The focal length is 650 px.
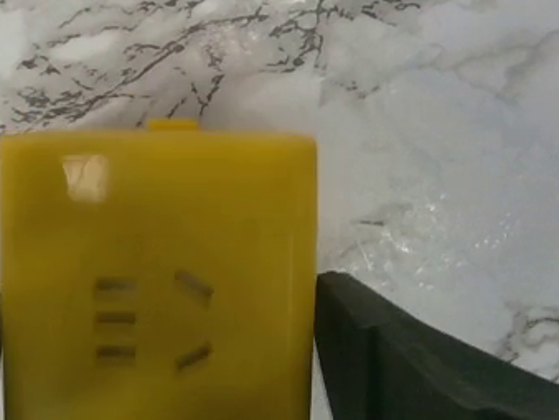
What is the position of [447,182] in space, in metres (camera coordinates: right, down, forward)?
(0.045, -0.008, 0.183)

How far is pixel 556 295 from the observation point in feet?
0.630

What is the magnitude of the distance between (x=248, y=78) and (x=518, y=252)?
8.9 cm

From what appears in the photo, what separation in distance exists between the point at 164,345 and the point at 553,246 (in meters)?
0.120

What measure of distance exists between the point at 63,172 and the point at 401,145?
0.099m

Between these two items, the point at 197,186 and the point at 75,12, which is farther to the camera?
the point at 75,12

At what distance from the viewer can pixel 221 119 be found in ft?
0.566

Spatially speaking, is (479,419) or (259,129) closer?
(479,419)

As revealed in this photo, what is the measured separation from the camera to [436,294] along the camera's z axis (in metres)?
0.188

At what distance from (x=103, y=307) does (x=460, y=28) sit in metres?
0.120

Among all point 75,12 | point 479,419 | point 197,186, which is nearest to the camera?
point 479,419

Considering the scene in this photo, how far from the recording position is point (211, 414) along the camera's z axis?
0.121 metres

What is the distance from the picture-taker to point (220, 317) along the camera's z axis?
11.9 centimetres

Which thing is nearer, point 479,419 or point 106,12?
point 479,419

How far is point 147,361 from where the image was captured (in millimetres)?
118

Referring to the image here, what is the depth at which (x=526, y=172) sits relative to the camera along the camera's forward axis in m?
0.185

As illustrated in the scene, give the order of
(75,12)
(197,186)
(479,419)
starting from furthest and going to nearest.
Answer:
(75,12) > (197,186) > (479,419)

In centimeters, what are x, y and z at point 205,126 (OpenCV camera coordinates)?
(-2.0, -2.2, 17.2)

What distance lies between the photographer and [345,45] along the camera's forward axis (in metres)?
0.174

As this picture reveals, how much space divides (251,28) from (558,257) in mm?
105

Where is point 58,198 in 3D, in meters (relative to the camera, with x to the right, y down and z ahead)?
(-0.039, -0.002, 0.111)

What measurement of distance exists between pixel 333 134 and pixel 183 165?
71 millimetres

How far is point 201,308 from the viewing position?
0.118 metres
